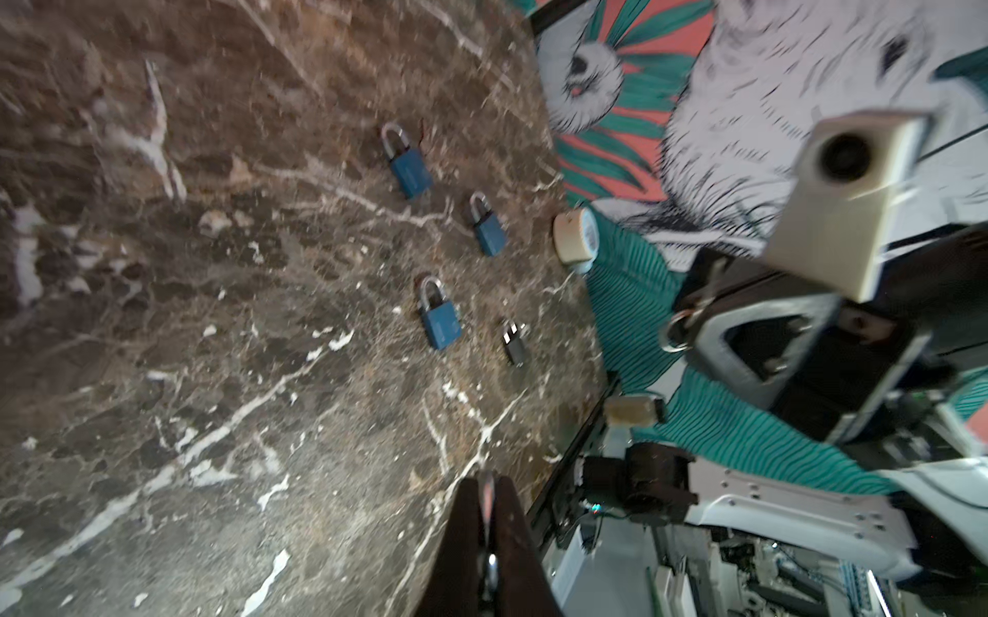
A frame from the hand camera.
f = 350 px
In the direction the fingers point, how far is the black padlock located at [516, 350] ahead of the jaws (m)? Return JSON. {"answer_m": 0.293}
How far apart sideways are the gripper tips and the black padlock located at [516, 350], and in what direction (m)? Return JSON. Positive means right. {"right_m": 0.044}
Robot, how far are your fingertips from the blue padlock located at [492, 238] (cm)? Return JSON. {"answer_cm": 34.3}
